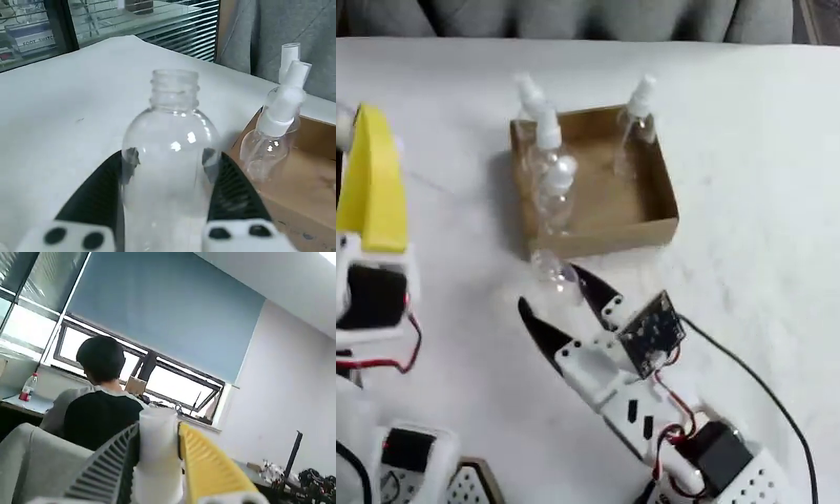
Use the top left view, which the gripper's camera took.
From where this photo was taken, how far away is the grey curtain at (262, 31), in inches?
Its depth is about 17.8 inches.
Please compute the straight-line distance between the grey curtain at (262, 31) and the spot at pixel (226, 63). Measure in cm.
~11.7 centimetres
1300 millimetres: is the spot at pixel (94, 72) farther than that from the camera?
no
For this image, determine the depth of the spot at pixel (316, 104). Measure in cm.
Depth: 43.0 centimetres.
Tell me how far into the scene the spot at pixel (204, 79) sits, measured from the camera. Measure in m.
Close to 0.554 metres.
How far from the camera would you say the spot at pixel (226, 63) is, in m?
Somewhere near 0.555 metres.
